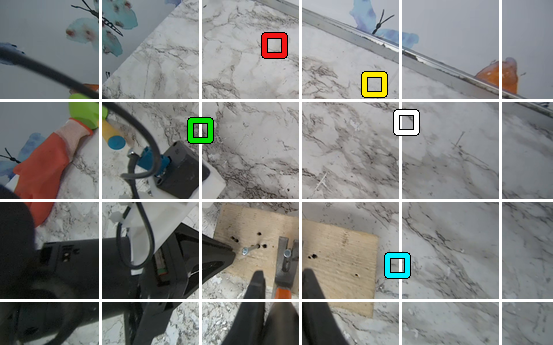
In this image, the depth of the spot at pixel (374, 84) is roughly 32.1 centimeters.
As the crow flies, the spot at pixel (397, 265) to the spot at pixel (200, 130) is 36.2 centimeters.
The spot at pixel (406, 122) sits 29.4 centimeters from the camera.
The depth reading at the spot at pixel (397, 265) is 24.4 centimeters.
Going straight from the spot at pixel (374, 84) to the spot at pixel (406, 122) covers 8.0 centimeters.
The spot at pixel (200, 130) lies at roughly 35.5 centimeters from the camera.
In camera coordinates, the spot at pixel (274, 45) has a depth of 38.3 centimeters.
